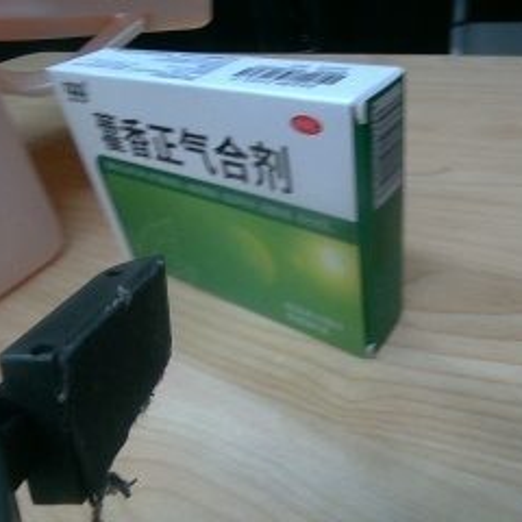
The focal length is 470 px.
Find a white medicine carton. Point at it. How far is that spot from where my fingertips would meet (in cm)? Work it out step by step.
Where the fingertips would meet: pixel (352, 288), depth ≈ 11.2 cm
White medicine carton: pixel (242, 148), depth ≈ 14.6 cm
Ahead = object depth − fingertip depth = 14.6 − 11.2 = 3.4 cm
Right of the fingertips ≈ -3.1 cm
Down from the fingertips ≈ -4.1 cm
Distance = √(ahead² + right² + down²) = √(3.4² + (-3.1)² + (-4.1)²) = 6.2 cm
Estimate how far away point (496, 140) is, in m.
0.30
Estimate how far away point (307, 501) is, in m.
0.13
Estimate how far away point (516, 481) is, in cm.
12.9
